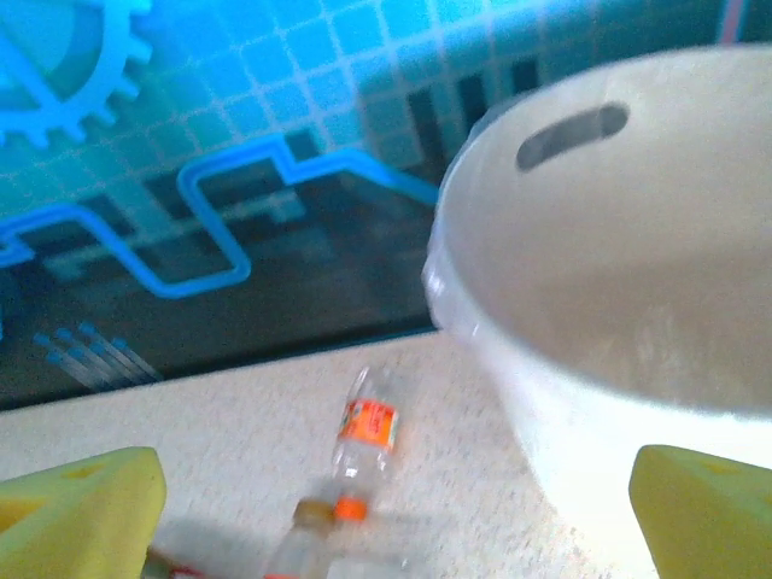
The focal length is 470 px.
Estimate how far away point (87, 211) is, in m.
0.470
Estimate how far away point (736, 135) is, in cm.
30.4
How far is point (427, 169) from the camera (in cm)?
43.8
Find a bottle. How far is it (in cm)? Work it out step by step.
Pixel: (363, 452)
Edges: (353, 521), (376, 367)
Span in pixels = sqrt((376 - 353)^2 + (521 - 367)^2) = 156 px
Actual span: about 15.9 cm
Depth = focal length * actual span / span in pixels = 470 * 15.9 / 156 = 47.9 cm
